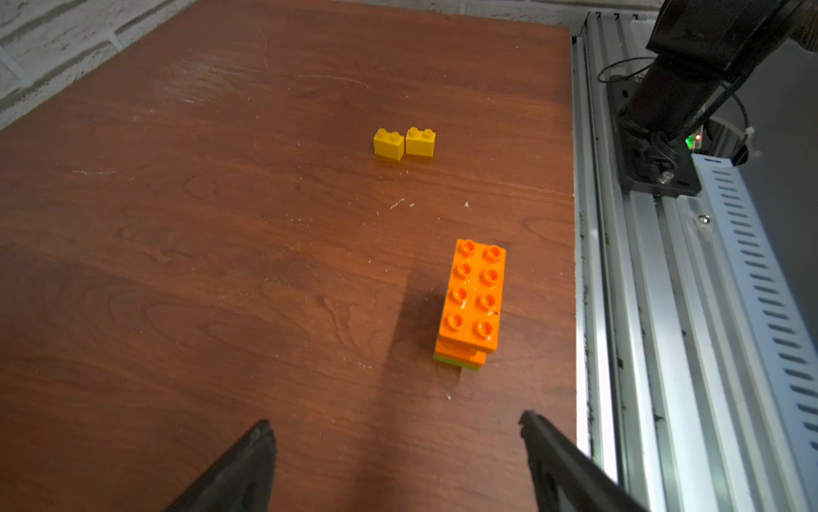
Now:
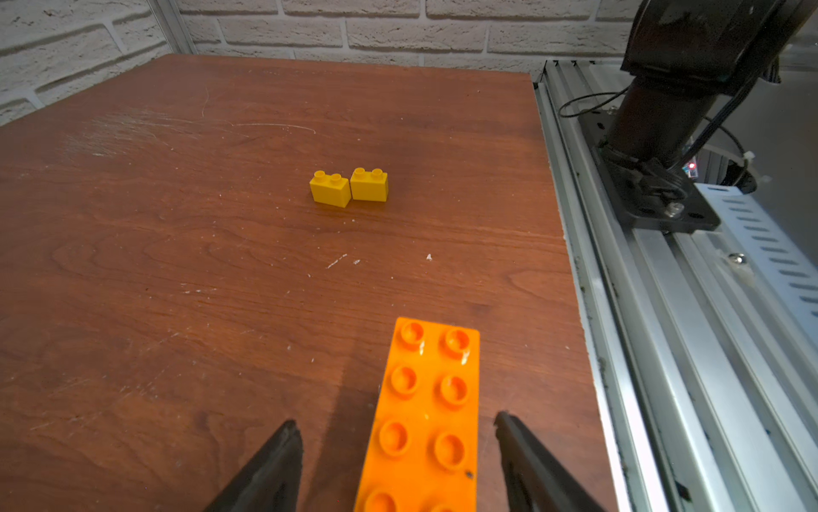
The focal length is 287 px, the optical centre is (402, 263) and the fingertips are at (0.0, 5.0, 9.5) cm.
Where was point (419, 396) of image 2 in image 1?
[471, 278]
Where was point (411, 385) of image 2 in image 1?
[467, 272]
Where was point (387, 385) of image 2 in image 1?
[454, 272]
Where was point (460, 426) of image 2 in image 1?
[493, 291]
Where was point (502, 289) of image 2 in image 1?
[520, 232]
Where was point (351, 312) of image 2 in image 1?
[410, 240]
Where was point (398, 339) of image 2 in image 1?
[459, 250]
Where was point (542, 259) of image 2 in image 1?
[554, 211]
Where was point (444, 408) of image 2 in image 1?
[485, 285]
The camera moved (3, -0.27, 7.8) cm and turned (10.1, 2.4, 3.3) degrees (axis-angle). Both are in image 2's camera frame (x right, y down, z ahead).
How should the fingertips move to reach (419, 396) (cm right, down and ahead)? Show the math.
In image 1: (471, 278)
Lens distortion: small, but non-square pixels can throw off triangulation
Estimated depth ≈ 9.8 cm
Right of the camera ≈ 0.6 cm
Down from the camera ≈ 4.2 cm
From the fingertips = (right, down, depth) - fingertips = (0.6, 4.2, 9.8) - (0.0, 5.0, 9.5) = (0.6, -0.8, 0.3) cm
Would closing now pinch that exact spot? maybe
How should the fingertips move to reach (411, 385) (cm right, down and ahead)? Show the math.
In image 1: (467, 272)
Lens distortion: small, but non-square pixels can throw off triangulation
Estimated depth ≈ 9.9 cm
Right of the camera ≈ 0.3 cm
Down from the camera ≈ 3.9 cm
From the fingertips = (right, down, depth) - fingertips = (0.3, 3.9, 9.9) - (0.0, 5.0, 9.5) = (0.3, -1.1, 0.4) cm
Would closing now pinch that exact spot? maybe
